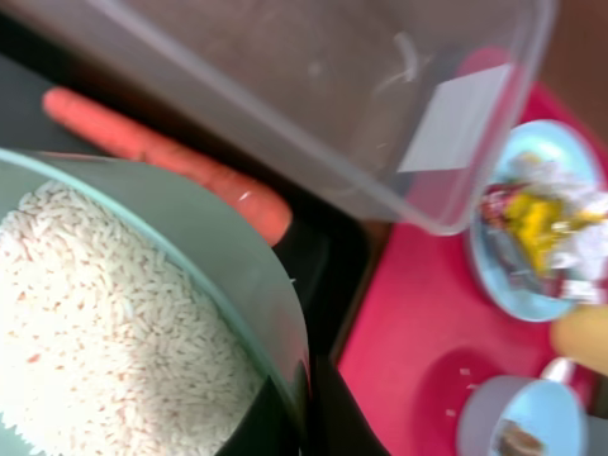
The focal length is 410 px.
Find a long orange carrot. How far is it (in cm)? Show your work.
Position in the image: (123, 137)
Endpoints: (50, 91), (288, 226)
Size in the image = sqrt((288 - 50)**2 + (226 - 91)**2) = 274 px
Physical size ~ 14.6 cm
Depth = focal length * physical size / size in the image = 410 * 14.6 / 274 = 21.8 cm
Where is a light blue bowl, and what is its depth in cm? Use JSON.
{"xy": [537, 403], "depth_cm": 38.6}
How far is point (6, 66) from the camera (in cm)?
21.7
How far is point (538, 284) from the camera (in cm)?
33.9
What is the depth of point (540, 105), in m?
0.391
